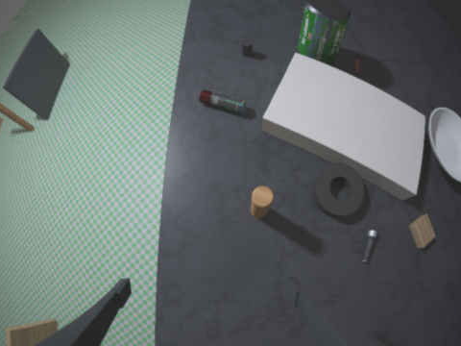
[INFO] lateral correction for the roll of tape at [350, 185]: 0.19 m to the right
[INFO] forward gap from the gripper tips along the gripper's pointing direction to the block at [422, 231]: 0.10 m
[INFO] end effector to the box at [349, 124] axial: 0.16 m
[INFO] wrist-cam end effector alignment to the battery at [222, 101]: 0.02 m to the right, 0.17 m up
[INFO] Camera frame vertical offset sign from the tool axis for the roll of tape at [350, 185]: Up
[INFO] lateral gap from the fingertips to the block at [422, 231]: 0.30 m to the right
